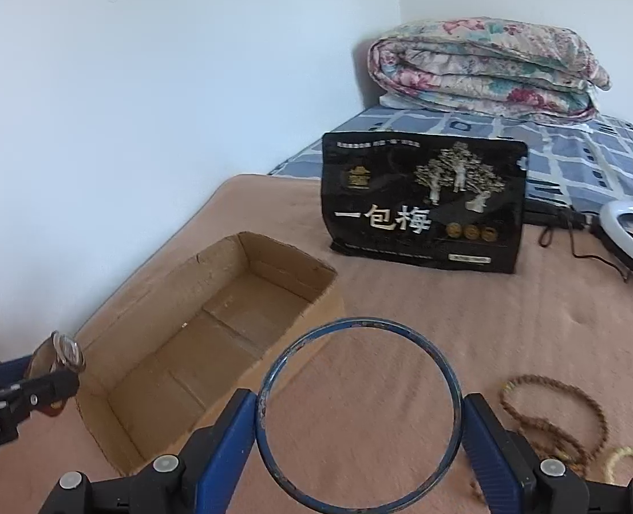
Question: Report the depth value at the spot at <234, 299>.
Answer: Roughly 40.2 cm.

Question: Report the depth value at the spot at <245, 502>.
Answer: Roughly 22.0 cm.

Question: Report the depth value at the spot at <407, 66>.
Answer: Roughly 96.3 cm.

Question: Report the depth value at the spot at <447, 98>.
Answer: Roughly 96.2 cm.

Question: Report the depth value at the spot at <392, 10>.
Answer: Roughly 117.2 cm.

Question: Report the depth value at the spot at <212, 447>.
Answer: Roughly 7.5 cm.

